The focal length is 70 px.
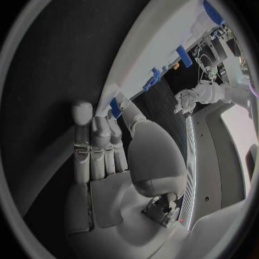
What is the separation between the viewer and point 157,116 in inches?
44.66

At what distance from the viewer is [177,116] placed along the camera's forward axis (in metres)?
1.781

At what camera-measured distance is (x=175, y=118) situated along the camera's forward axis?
62.59 inches

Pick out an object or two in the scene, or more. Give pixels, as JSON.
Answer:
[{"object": "peg", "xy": [115, 107]}]

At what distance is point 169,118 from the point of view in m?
1.388

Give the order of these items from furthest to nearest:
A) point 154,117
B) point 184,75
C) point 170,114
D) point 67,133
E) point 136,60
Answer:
point 184,75, point 170,114, point 154,117, point 67,133, point 136,60

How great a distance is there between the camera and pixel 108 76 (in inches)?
3.07

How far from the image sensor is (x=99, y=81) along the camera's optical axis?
77 mm

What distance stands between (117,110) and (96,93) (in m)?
0.043

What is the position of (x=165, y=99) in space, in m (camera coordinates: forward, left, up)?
(1.559, -0.852, 0.554)

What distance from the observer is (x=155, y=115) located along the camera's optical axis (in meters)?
1.108

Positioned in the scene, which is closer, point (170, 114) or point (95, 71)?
point (95, 71)

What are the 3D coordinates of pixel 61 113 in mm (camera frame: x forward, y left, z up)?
(60, 74, 14)

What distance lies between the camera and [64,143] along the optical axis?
112 millimetres

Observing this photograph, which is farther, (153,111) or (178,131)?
(178,131)

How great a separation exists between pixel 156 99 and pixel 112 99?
1.347 meters

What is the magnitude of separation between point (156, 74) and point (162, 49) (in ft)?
0.153
